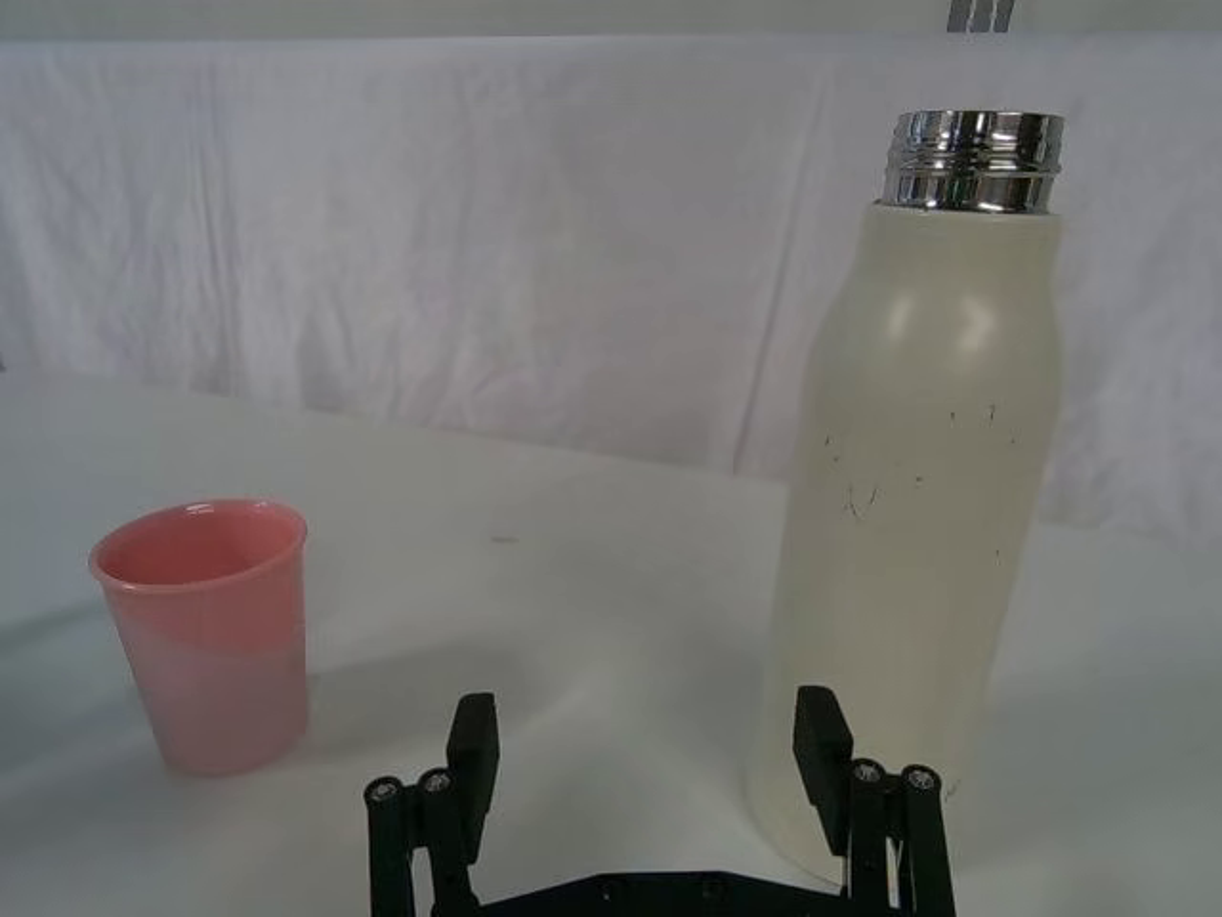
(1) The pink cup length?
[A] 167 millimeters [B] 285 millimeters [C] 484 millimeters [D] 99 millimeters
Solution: D
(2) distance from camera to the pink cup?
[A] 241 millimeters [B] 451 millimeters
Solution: A
